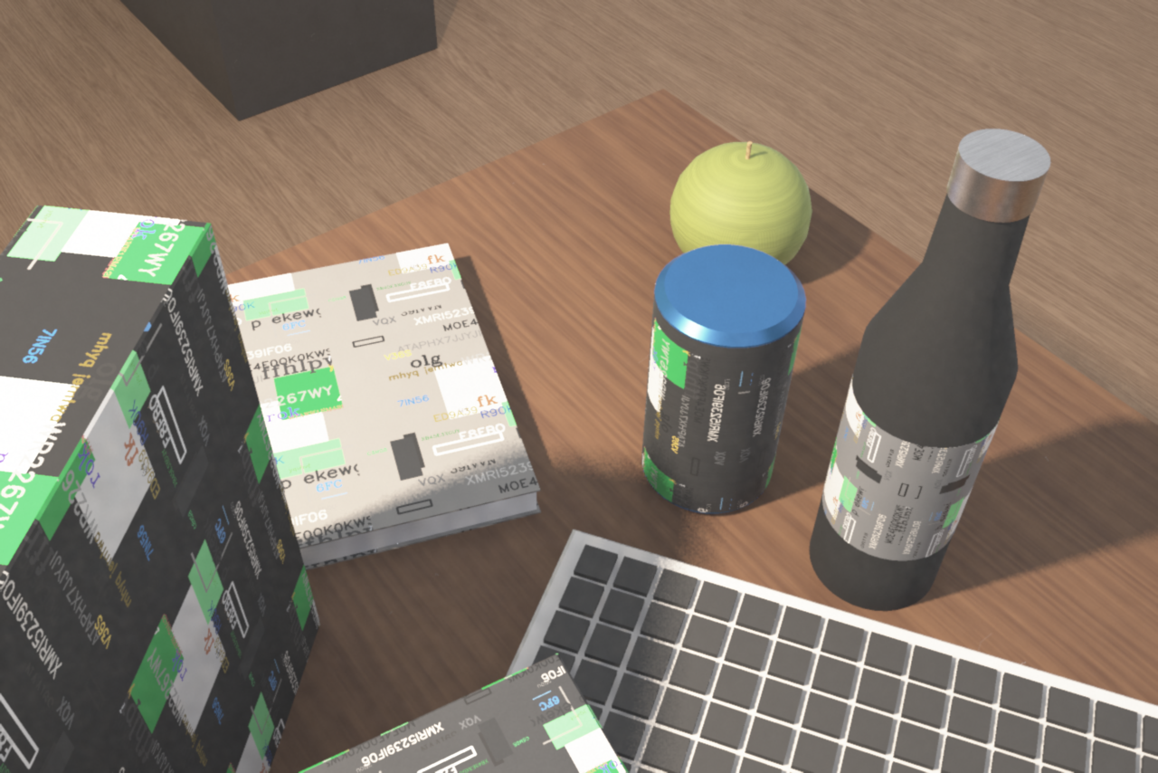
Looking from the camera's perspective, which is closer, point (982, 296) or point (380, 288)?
point (982, 296)

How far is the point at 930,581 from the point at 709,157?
268 mm

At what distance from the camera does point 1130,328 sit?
6.136 ft

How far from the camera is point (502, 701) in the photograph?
0.314 metres

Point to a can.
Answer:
(719, 375)

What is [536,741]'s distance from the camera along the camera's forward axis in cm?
30.6

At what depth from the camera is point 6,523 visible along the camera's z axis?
0.929ft

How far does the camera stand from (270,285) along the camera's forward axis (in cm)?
66.3

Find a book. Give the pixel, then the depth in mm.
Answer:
[382, 405], 600 mm

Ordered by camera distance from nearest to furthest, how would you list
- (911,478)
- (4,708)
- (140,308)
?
(4,708) < (140,308) < (911,478)

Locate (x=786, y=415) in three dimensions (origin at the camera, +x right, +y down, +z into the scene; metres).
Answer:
(0.110, 0.016, 0.623)

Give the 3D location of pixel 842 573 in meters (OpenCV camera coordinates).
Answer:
(0.120, 0.085, 0.532)

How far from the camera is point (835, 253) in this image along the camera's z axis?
716mm

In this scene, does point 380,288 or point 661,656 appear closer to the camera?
point 661,656

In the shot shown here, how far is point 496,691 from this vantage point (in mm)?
316

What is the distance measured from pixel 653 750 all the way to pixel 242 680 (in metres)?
0.164

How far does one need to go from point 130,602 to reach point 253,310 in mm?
330

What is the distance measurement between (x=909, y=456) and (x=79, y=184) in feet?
6.472

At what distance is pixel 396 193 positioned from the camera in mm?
2093
